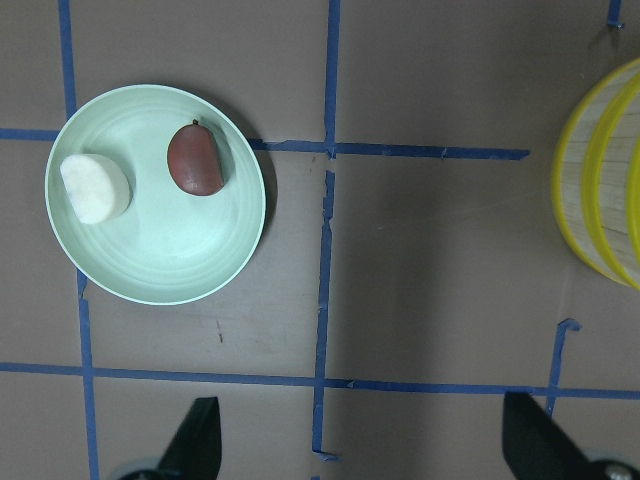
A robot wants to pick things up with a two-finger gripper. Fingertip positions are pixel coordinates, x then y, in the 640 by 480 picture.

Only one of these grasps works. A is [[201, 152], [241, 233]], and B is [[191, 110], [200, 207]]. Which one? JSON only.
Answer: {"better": "B", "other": "finger_hits_object"}

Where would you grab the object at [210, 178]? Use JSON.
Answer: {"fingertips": [[165, 167], [233, 154]]}

